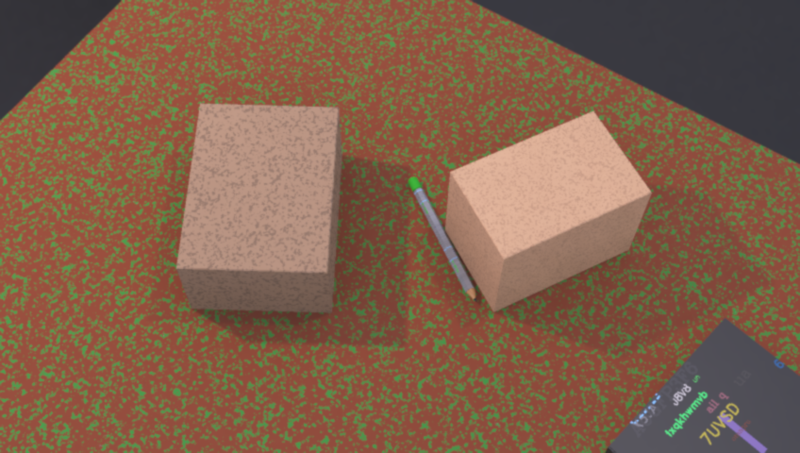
range to the box near (262, 209) (mm) = 870
the pencil near (442, 237) distance from lens (mm) = 934
distance from camera to the spot at pixel (31, 121) (mm) = 1000
the spot at pixel (238, 77) camera range (mm) = 1026
viewer distance to the spot at pixel (296, 162) (mm) = 892
range to the spot at pixel (662, 368) (mm) = 886
